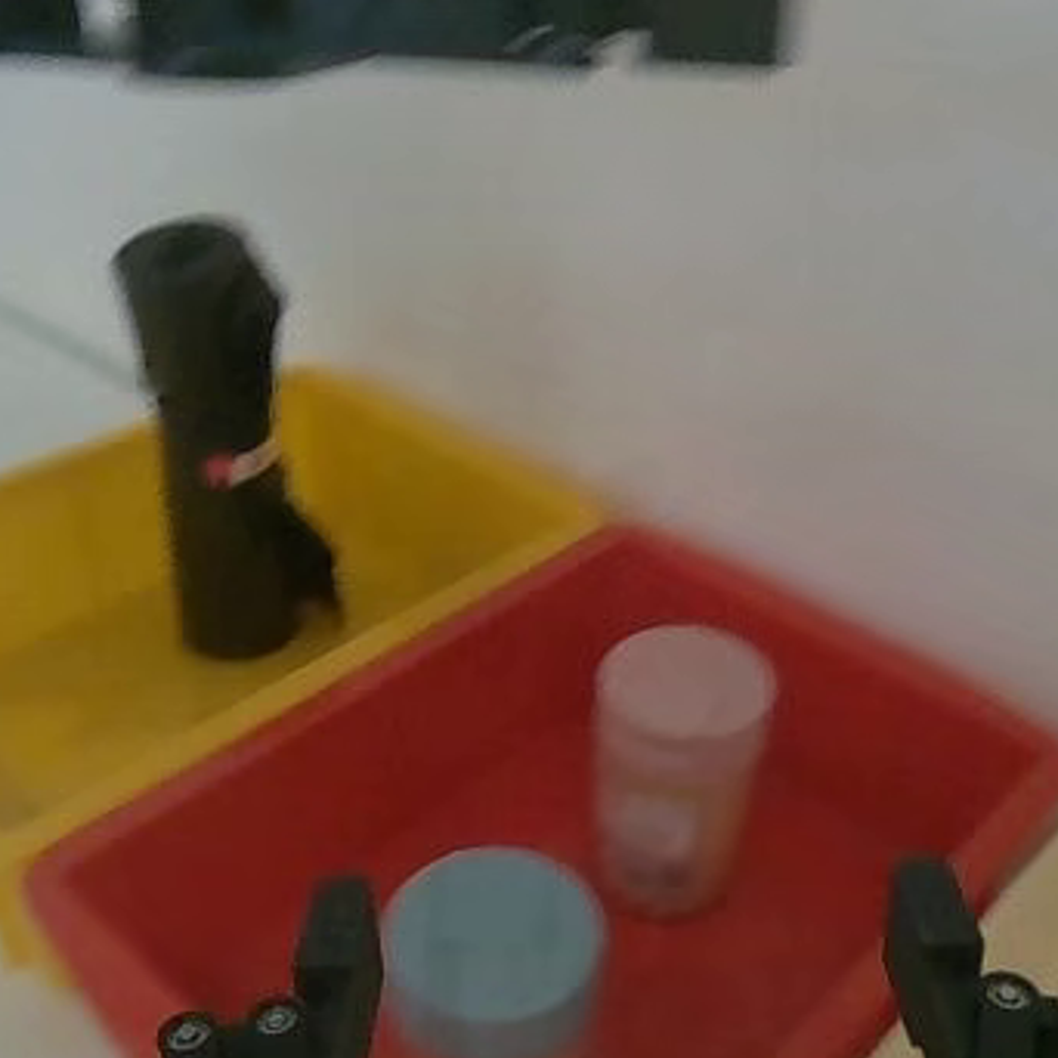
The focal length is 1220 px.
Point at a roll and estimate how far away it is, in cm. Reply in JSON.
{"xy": [218, 425], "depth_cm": 40.4}
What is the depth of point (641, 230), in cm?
41.2
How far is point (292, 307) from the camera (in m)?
0.544
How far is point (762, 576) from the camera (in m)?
0.420
